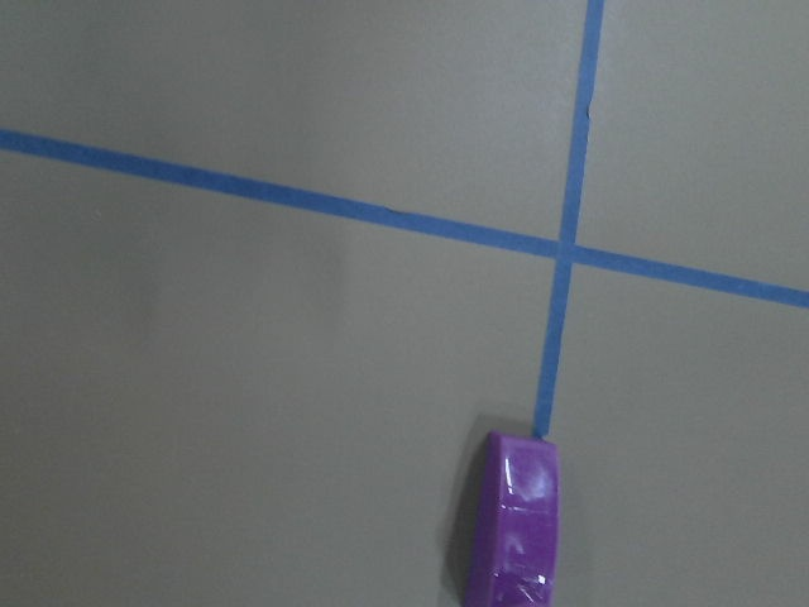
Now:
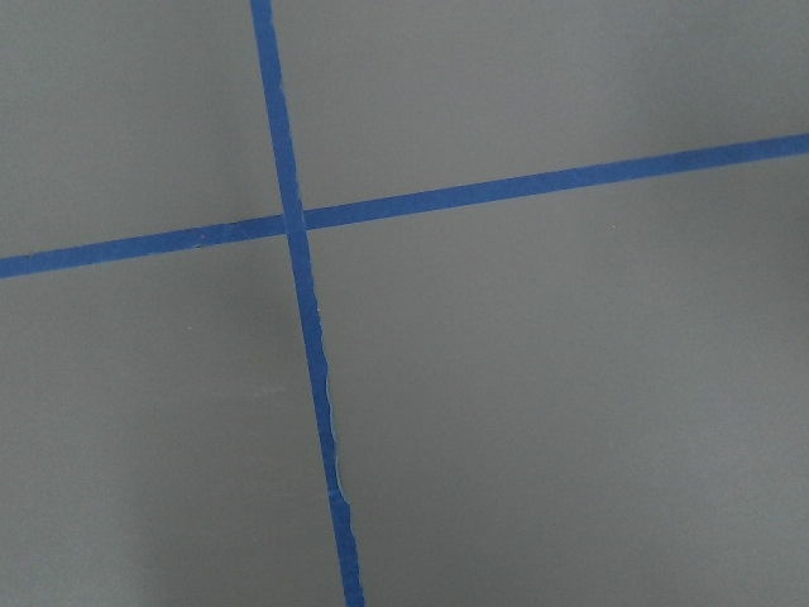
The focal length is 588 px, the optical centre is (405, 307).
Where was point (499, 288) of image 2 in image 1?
out of view
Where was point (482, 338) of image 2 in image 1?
out of view
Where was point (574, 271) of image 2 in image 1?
[50, 245]
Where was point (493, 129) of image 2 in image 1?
[22, 84]
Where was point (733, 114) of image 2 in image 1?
[264, 156]
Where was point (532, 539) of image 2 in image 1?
out of view
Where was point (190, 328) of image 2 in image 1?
out of view
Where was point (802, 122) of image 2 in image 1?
[328, 186]
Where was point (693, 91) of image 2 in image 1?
[233, 121]
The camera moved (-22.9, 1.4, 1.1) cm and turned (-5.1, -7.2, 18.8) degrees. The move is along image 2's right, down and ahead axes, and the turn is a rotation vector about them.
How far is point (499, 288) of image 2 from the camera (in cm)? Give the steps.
In image 1: out of view, so can't triangulate
Estimated depth ≈ 29.8 cm
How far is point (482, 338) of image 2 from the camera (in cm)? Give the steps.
In image 1: out of view, so can't triangulate
Estimated depth ≈ 29.8 cm
